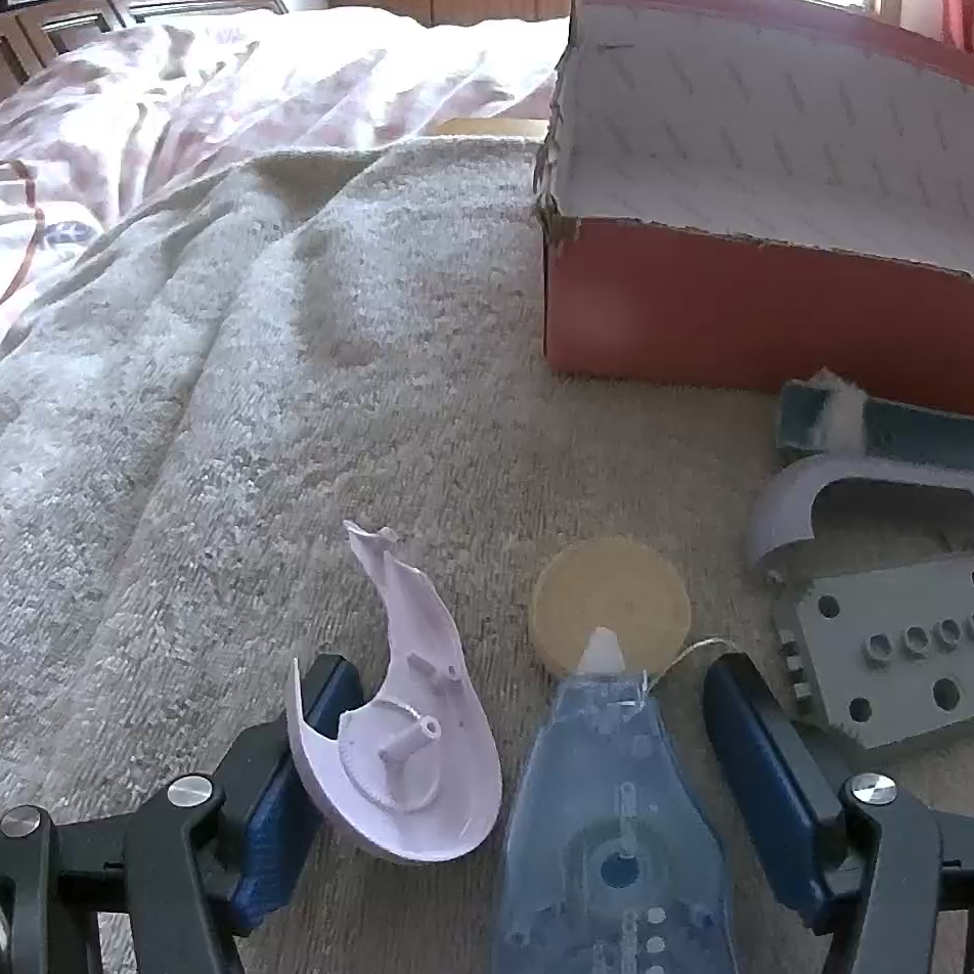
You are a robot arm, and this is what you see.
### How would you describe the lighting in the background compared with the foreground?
The background fabric is brightly lit and partly washed out, whereas the foreground is dimmer.

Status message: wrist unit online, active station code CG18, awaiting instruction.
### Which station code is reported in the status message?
Station code CG18.

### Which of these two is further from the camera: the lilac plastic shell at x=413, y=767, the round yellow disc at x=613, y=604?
The round yellow disc

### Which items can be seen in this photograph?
In view are a red box, a round yellowish disc, lilac plastic pieces, a translucent blue plastic item, a grey plate with holes, a dark teal piece, fabric coverings and gripper fingers.

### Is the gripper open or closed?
It is open.

